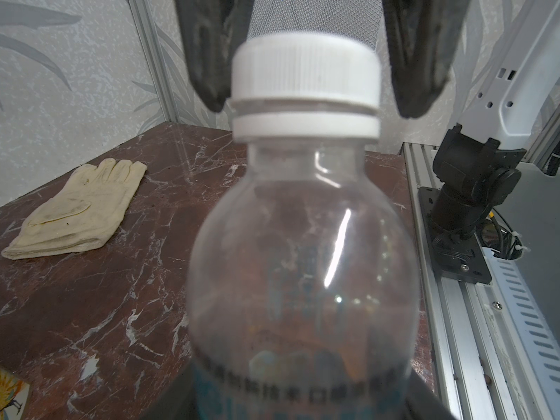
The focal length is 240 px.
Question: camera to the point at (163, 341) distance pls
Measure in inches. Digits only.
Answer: 10.6

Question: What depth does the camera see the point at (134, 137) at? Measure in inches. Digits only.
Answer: 28.1

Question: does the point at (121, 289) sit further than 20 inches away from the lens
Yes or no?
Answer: No

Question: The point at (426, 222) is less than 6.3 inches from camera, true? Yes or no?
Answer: No

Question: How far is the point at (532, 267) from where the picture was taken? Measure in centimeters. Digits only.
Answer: 32.0

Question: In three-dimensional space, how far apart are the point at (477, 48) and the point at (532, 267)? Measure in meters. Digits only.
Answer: 0.431

